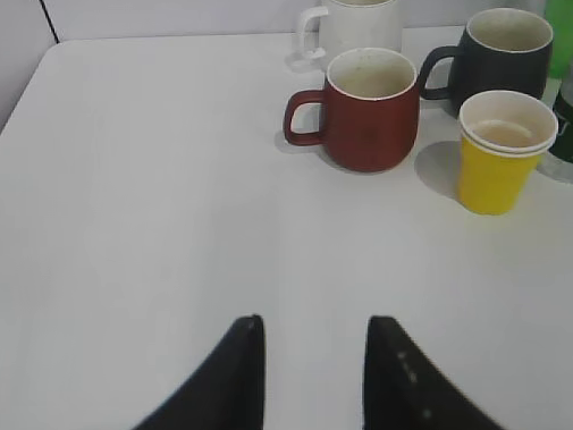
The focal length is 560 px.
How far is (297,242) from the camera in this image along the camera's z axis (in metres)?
0.453

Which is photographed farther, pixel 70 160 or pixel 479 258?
pixel 70 160

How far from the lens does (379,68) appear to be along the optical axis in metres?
0.494

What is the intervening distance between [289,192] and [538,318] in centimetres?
22.1

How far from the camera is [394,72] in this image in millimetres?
487

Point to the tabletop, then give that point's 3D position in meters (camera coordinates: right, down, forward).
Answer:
(143,207), at (-0.124, -0.007, 0.487)

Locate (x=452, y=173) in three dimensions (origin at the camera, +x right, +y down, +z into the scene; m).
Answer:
(0.149, -0.038, 0.499)

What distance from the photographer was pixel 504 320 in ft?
1.294

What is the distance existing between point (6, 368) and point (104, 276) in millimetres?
90

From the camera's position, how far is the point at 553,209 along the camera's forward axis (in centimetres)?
46.4

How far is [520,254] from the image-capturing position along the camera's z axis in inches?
17.05

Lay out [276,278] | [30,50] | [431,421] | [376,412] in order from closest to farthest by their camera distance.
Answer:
[431,421] < [376,412] < [276,278] < [30,50]

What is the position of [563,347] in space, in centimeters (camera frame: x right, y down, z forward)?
(18.8, 9.0, 37.9)

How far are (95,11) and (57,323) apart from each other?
15.92 inches

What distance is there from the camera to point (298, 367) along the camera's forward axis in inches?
14.91

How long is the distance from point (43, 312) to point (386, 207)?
28.0cm

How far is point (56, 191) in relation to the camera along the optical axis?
50.6cm

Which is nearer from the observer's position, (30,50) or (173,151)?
(173,151)
